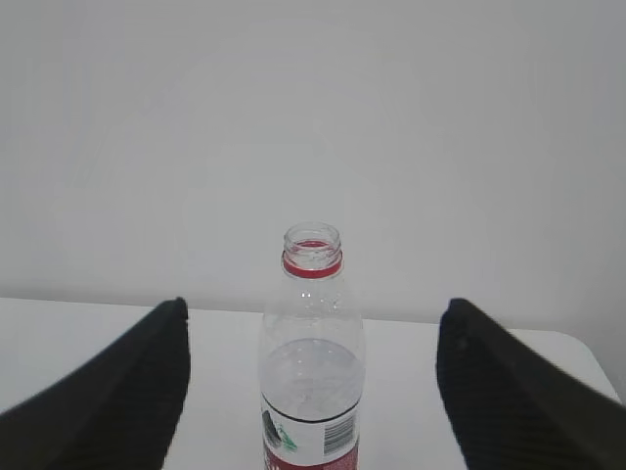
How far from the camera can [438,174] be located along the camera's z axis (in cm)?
45.4

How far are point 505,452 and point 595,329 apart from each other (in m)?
0.518

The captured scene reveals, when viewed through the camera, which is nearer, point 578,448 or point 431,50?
point 578,448

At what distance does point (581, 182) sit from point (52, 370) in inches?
20.66

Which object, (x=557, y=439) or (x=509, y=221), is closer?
(x=557, y=439)

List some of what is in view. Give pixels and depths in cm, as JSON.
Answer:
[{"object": "bottle", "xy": [311, 362], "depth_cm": 25.4}]

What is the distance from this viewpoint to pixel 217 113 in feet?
1.457

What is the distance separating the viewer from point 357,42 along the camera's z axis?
15.92 inches

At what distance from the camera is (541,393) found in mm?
76

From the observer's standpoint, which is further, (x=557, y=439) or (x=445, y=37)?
(x=445, y=37)

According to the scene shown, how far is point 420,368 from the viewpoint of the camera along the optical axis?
0.465m

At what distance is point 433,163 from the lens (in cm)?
44.9

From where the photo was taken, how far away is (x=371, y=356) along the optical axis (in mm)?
477

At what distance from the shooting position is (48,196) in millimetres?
504

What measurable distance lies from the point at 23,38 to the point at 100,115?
8.7 cm

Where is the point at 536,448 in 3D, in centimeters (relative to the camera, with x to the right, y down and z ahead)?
(3.4, 3.6, 7.4)

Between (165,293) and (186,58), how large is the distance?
26.8 centimetres

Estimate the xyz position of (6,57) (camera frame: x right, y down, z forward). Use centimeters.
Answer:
(-27.9, -14.4, 43.7)
